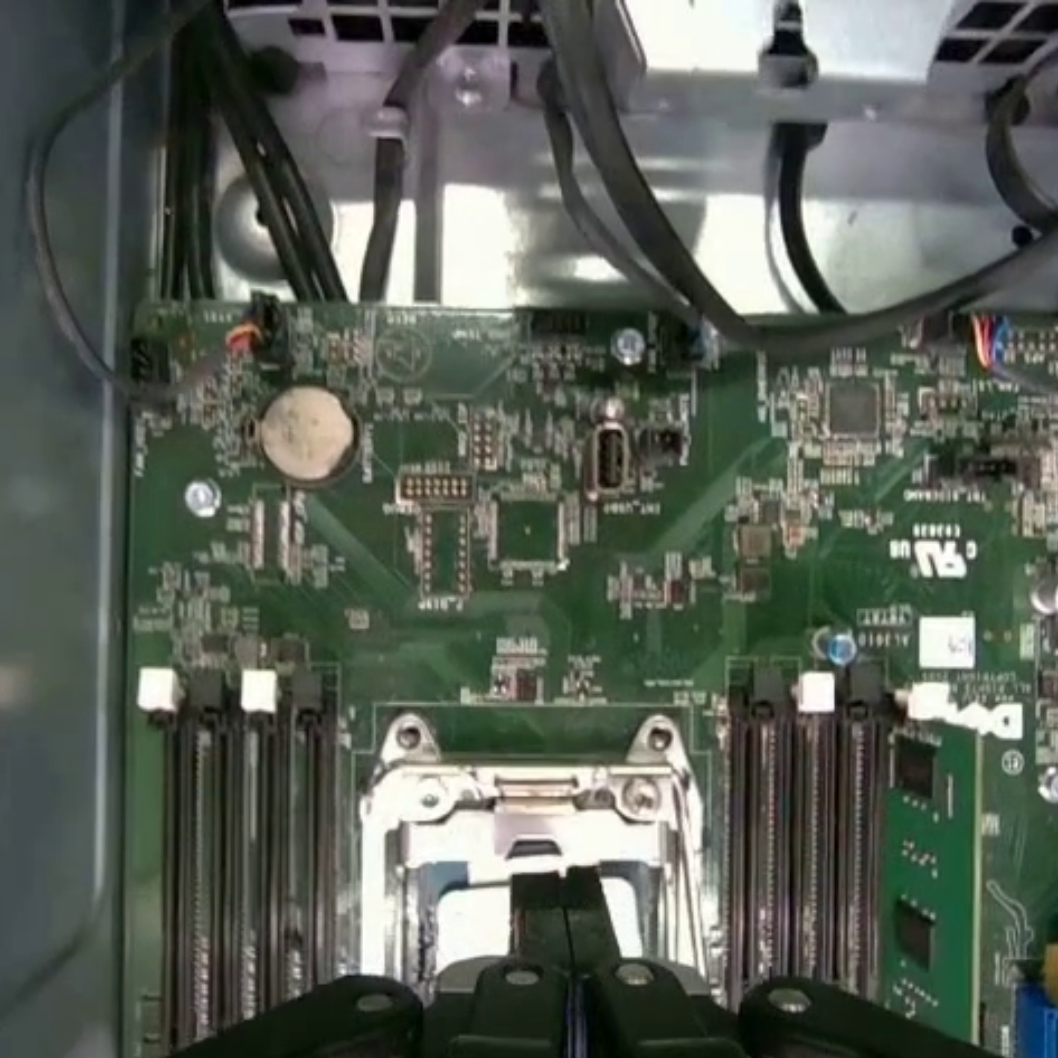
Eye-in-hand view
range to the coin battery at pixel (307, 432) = 19.2 cm
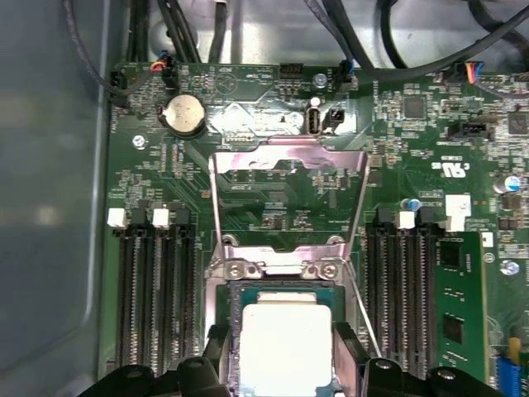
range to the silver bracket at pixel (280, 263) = 16.4 cm
